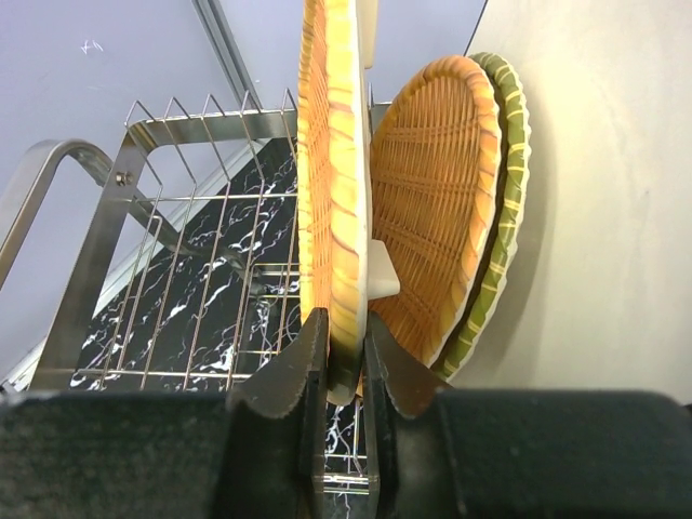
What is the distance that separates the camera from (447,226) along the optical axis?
0.19 meters

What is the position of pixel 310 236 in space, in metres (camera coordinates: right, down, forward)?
(-0.025, -0.018, 0.269)

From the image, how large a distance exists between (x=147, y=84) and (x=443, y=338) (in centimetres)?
68.1

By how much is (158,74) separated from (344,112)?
2.217 ft

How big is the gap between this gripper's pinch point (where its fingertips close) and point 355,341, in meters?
0.03

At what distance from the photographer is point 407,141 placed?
0.811 ft

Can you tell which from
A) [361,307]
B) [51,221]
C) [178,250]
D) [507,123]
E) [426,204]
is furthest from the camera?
[51,221]

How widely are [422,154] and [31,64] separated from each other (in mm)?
559

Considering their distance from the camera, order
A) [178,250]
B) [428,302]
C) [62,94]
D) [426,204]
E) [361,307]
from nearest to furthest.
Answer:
[361,307] → [428,302] → [426,204] → [178,250] → [62,94]

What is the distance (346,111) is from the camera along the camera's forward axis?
11.0 cm

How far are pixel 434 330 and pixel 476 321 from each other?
2.0 centimetres

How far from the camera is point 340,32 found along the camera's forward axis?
10.9 cm

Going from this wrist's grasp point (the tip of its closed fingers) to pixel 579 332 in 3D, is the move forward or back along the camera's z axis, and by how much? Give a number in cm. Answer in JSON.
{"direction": "back", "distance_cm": 3.7}

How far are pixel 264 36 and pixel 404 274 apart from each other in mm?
587

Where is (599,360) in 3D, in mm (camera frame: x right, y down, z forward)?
(61, 24, 103)

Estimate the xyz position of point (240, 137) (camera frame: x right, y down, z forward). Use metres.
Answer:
(-0.088, -0.101, 0.338)

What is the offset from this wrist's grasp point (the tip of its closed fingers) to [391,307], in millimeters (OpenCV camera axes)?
(23, 3, 68)

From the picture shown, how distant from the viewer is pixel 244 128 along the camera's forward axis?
1.074ft

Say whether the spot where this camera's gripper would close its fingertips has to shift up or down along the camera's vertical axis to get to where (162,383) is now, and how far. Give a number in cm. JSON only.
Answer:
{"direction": "down", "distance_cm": 15.5}

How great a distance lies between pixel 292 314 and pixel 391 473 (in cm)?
59.4

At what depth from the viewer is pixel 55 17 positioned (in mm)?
519

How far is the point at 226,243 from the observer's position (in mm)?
721

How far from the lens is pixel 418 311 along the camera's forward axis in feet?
0.62

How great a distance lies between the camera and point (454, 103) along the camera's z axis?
0.20 m

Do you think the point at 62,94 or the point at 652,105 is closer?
the point at 652,105

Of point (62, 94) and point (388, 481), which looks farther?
point (62, 94)

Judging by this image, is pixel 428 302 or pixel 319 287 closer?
pixel 428 302
